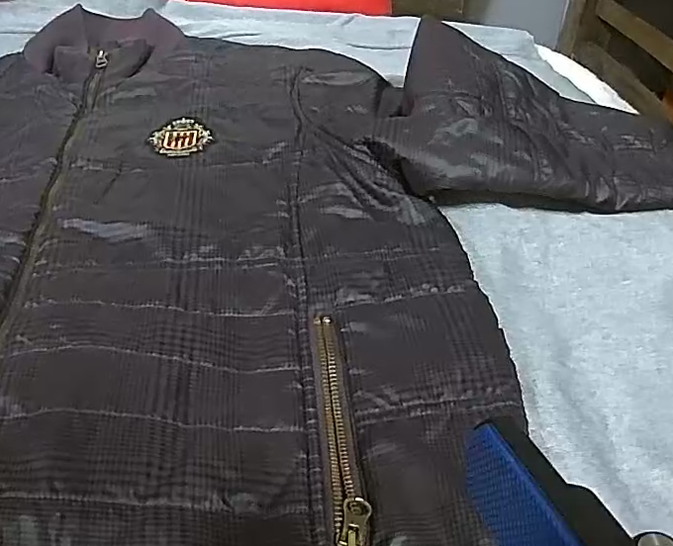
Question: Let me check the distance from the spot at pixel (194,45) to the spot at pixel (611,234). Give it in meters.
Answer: 0.377

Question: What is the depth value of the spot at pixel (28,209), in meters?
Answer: 0.304

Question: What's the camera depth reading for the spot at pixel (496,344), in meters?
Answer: 0.278

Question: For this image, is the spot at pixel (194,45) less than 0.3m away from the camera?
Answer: No.

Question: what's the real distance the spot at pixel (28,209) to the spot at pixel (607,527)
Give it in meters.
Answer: 0.317

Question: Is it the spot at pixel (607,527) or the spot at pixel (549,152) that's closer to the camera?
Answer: spot at pixel (607,527)

